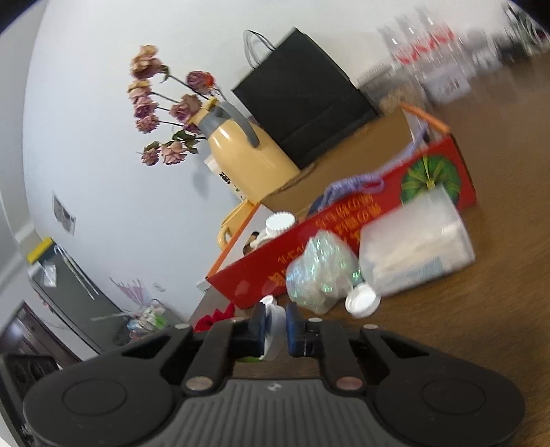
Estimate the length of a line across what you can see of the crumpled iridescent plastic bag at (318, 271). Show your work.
Real size ≈ 5.2 cm
Opposite edges: (299, 256), (347, 293)
Size in the image = √((347 - 299)² + (293 - 256)²) = 61 px
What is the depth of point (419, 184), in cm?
18.1
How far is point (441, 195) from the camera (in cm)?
15.7
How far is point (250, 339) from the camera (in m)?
0.090
